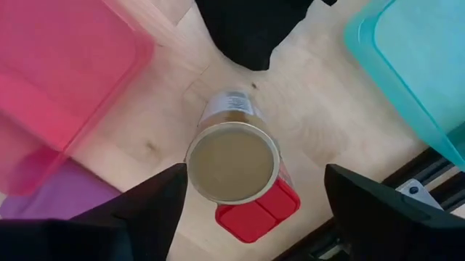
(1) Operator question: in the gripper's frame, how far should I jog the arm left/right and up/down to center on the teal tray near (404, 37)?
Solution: right by 15.3 cm, then up by 6.2 cm
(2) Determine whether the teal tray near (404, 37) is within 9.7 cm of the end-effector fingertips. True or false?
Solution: false
